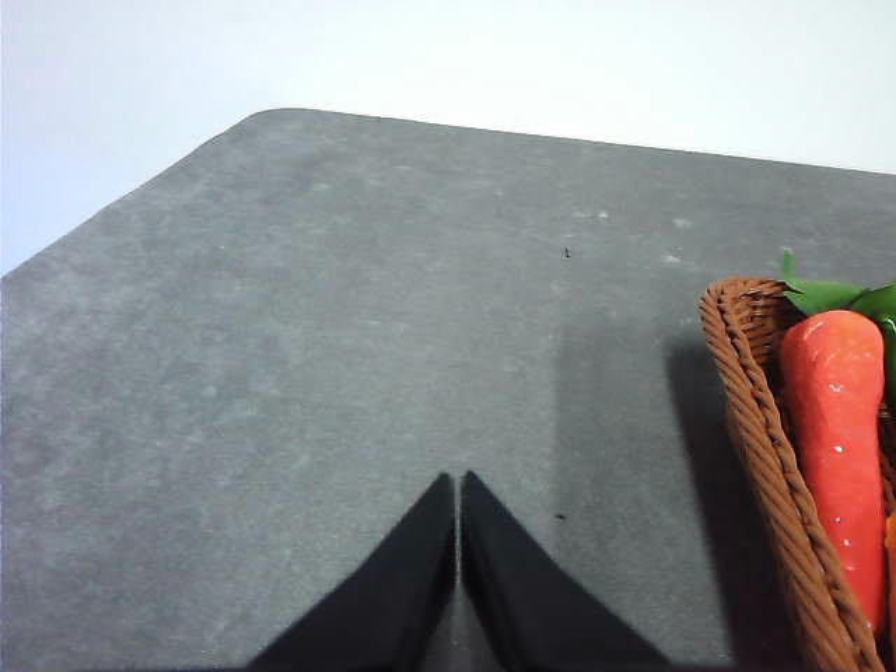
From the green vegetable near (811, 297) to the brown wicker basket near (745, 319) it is 30 mm.
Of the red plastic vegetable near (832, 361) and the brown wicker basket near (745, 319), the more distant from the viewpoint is the brown wicker basket.
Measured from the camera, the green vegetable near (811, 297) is 304 mm away.
